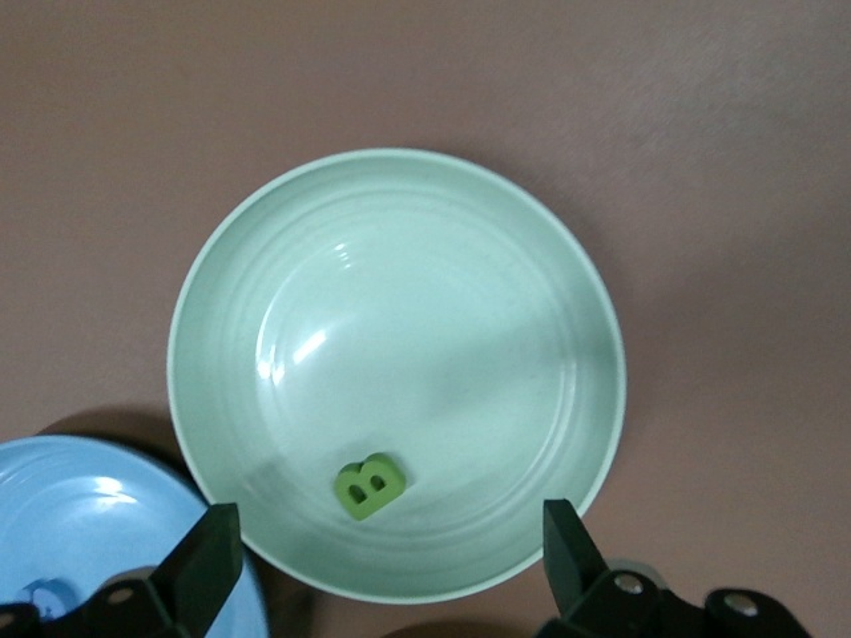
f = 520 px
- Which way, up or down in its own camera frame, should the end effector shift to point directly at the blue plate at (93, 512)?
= down
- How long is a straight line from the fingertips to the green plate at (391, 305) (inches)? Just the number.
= 4.0
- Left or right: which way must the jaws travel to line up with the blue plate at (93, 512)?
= left
